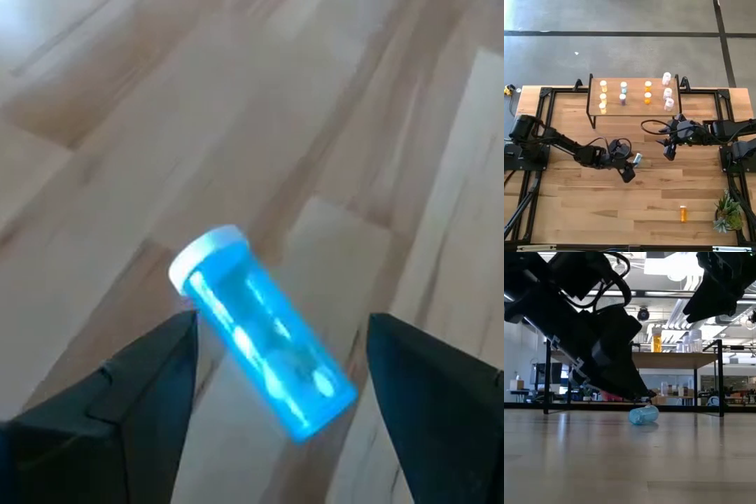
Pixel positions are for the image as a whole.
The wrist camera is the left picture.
Question: I want to know how far the light blue bottle at (261, 337) is from the camera. Roughly is fine. Reply in plain English.
Answer: In this image, the depth of the light blue bottle at (261, 337) is roughly 132 mm.

Question: I'm curious how long the light blue bottle at (261, 337) is. Roughly is fine. Reply in plain English.
Answer: Tip to tip, the light blue bottle at (261, 337) measures about 65 mm.

Question: I need the width of the light blue bottle at (261, 337). Roughly is fine. Reply in plain English.
Answer: The light blue bottle at (261, 337) is roughly 23 mm across.

